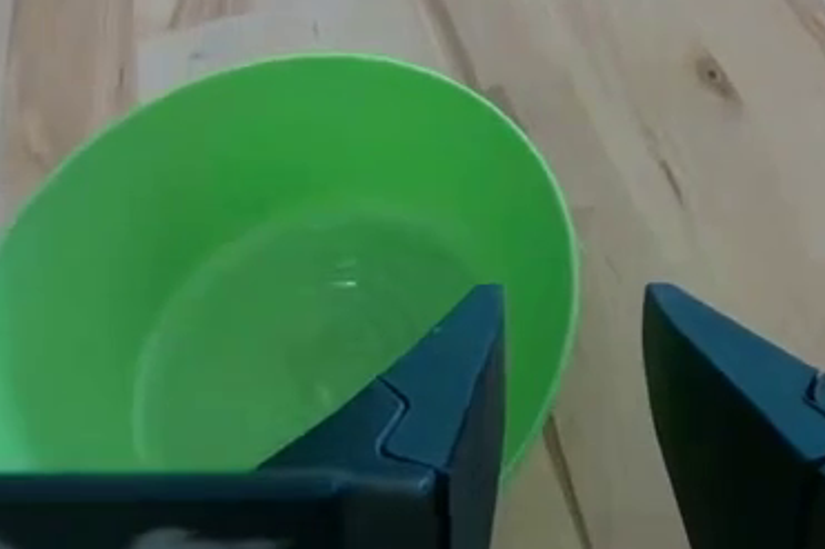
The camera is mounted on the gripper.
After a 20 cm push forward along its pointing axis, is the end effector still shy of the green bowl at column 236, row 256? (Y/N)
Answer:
N
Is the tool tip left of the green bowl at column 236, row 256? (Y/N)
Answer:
N
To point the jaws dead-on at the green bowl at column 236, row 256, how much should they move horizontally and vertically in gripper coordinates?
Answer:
8.4 cm left, 2.4 cm down
